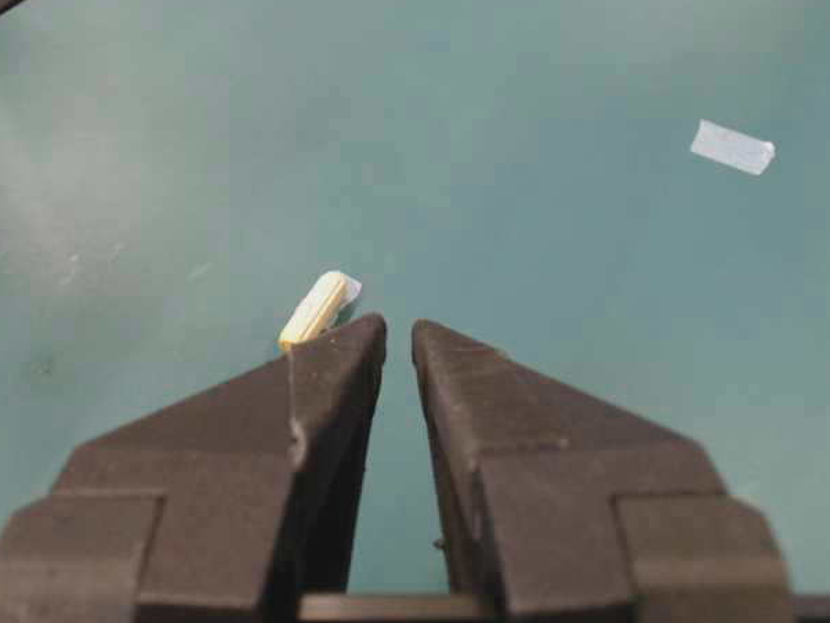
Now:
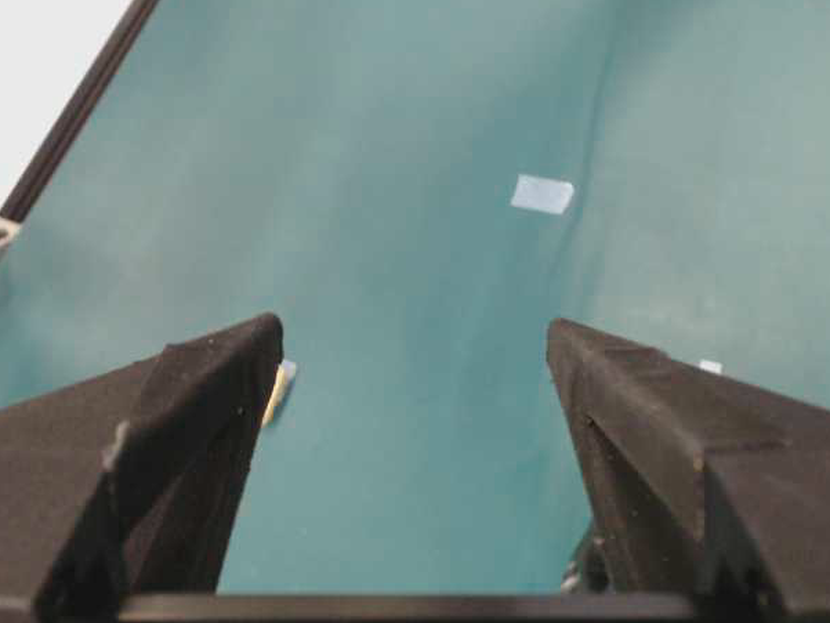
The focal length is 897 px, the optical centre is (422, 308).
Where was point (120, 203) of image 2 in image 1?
[137, 44]
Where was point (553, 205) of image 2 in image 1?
[747, 162]
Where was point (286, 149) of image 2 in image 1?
[381, 34]
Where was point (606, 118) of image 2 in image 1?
[807, 88]
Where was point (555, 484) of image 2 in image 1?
hidden
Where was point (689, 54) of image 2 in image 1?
out of view
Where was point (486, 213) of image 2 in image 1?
[651, 158]
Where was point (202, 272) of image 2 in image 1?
[235, 146]
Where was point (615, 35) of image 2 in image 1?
[811, 9]
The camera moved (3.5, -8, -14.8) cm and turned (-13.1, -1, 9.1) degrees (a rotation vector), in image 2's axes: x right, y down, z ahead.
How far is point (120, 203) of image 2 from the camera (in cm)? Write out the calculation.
Same point in image 1: (137, 44)
Lens distortion: small
Without the rotation = (137, 44) rotated by (13.1, 1, -9.1) degrees = (69, -142)
Shift in y = -142 - 203 = -345 px
Pixels from centre = -142 - 308 = -450 px
Depth = (focal length × move down - pixels from centre × move ahead) / shift = (897 × (-8) - (-450) × (-14.8)) / (-345) = (-7176 - 6660) / (-345) = -13836 / (-345) = 40.1 cm
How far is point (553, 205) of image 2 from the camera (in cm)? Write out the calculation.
Same point in image 1: (747, 162)
Lens distortion: small
Without the rotation = (747, 162) rotated by (13.1, 1, -9.1) degrees = (743, -119)
Shift in y = -119 - 205 = -324 px
Pixels from centre = -119 - 308 = -427 px
Depth = (focal length × move down - pixels from centre × move ahead) / shift = (897 × (-8) - (-427) × (-14.8)) / (-324) = (-7176 - 6319.6) / (-324) = -13495.6 / (-324) = 41.7 cm
